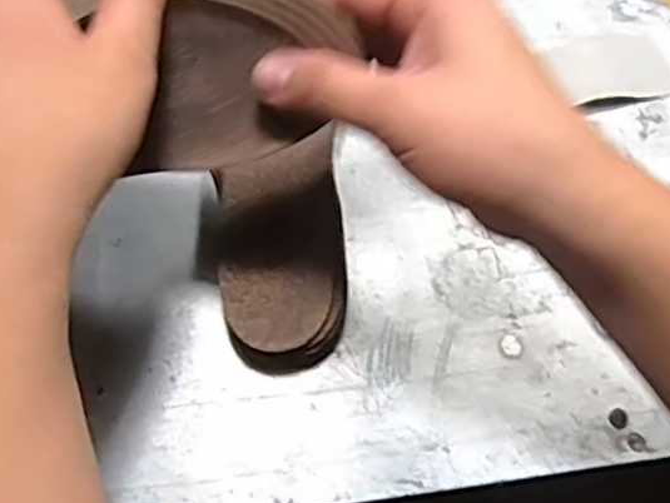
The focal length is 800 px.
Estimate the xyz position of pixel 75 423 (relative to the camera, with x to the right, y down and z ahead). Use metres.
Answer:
(-0.091, 0.059, 0.288)

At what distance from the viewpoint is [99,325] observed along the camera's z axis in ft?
1.527

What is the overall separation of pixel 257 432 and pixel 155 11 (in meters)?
0.239

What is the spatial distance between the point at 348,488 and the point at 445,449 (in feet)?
0.184

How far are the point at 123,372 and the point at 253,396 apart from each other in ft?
0.242

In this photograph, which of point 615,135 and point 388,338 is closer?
point 388,338

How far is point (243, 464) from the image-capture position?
0.442 meters

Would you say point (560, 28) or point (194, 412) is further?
point (560, 28)

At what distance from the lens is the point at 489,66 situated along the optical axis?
301mm

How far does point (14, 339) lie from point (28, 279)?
0.019 metres

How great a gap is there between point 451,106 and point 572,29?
1.059 ft

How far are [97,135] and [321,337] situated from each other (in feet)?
0.657

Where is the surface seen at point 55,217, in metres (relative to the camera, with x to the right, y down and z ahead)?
(-0.094, -0.012, 0.269)

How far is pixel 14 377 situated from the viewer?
0.264 m

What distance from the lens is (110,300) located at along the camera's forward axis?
1.545ft

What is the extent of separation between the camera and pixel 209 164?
0.371 metres

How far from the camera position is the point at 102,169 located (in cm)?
28.2

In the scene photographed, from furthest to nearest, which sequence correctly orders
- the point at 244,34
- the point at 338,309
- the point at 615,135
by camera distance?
the point at 615,135 > the point at 338,309 > the point at 244,34

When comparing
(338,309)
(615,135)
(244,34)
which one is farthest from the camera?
(615,135)

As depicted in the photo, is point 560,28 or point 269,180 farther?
point 560,28

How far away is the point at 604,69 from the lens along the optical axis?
556 mm

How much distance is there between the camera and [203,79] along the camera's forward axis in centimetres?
35.2

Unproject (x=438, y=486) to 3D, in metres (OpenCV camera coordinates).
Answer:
(0.054, 0.121, 0.444)
